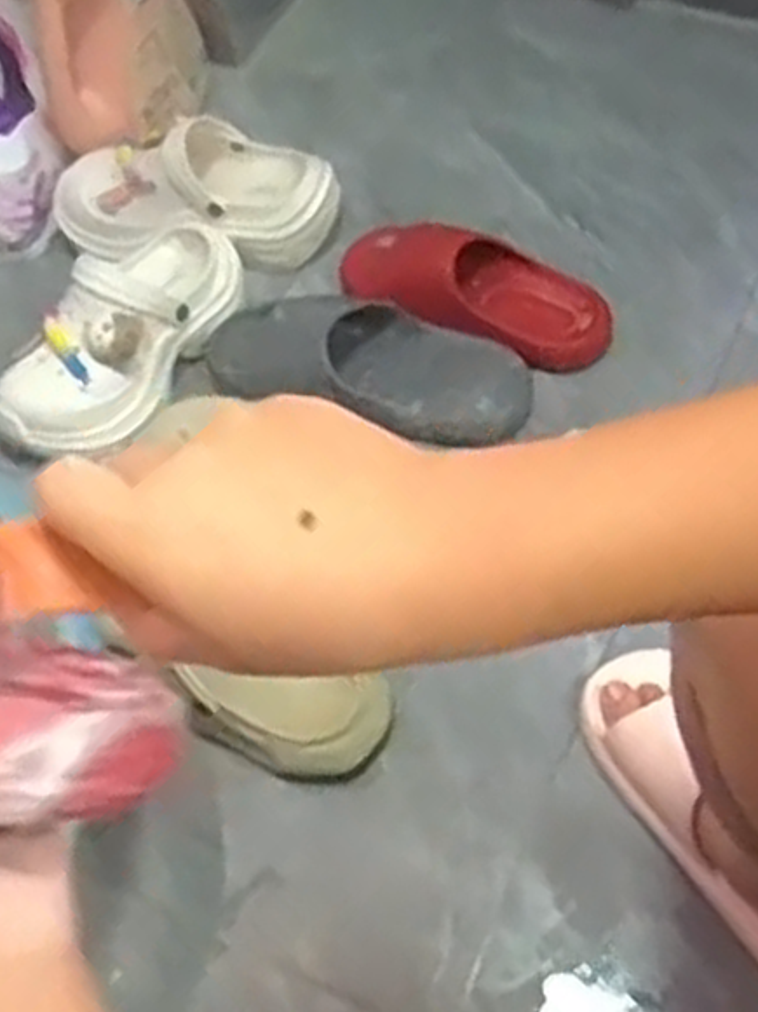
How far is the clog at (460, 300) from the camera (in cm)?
111.0
